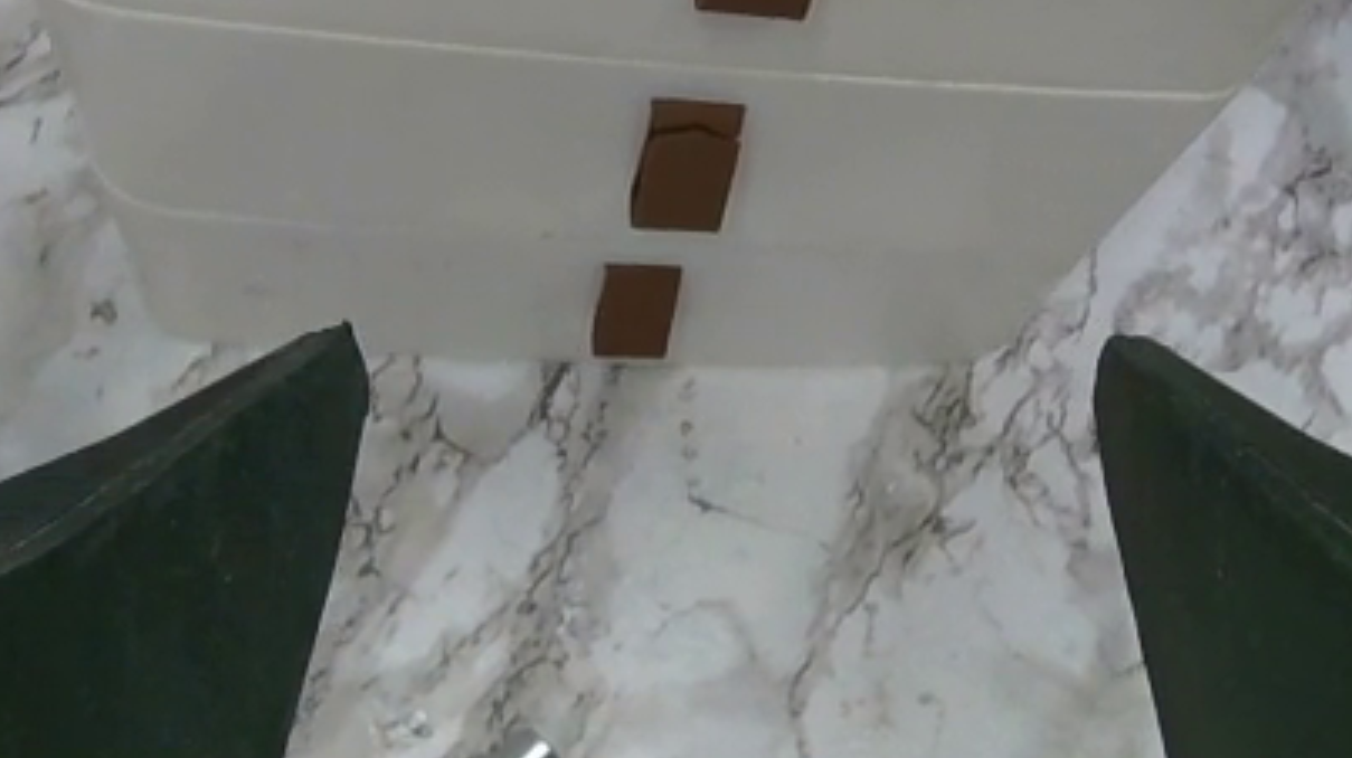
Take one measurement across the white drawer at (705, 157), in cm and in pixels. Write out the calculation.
Actual size ≈ 24.8 cm
Opposite edges: (77, 94), (1132, 201)
Size in the image = √((1132 - 77)² + (201 - 94)²) = 1060 px
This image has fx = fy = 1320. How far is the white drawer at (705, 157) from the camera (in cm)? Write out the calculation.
Depth = focal length × actual size / size in the image = 1320 × 24.8 / 1060 = 30.9 cm
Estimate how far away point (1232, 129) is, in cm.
51.3
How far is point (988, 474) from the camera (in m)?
0.411
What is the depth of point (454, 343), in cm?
38.1
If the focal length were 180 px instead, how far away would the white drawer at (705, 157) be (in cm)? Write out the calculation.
Depth = focal length × actual size / size in the image = 180 × 24.8 / 1060 = 4.2 cm
